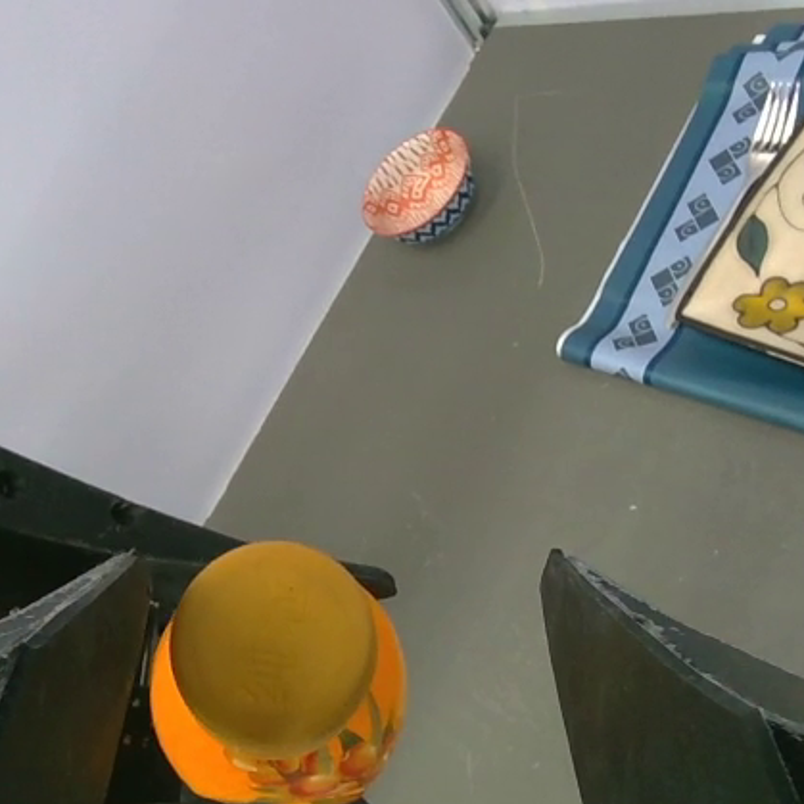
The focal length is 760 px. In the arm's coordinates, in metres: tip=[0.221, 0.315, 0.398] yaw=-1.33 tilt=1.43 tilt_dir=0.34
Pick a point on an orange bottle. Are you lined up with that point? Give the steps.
Orange bottle: at (277, 672)
Where the gripper would land if lowered vertically: (345, 568)
Gap right in the image ≈ -0.010 m
Gap up in the image ≈ -0.020 m
Image right, in the arm's axes = (cos(yaw), sin(yaw)) = (cos(-1.33), sin(-1.33)) = (0.238, -0.971)
Image up, in the arm's axes = (-sin(yaw), cos(yaw)) = (0.971, 0.238)
Move = gap right × image right + gap up × image up = -0.010 × (0.238, -0.971) + (-0.020) × (0.971, 0.238) = (-0.022, 0.005) m
Goal = tip + move = (0.221, 0.315) + (-0.022, 0.005) = (0.199, 0.320) m
Distance to move = √((-0.022)² + 0.005²) = 0.023 m
Lined up (within 0.02 m)? 0.023 ≥ 0.02, so no
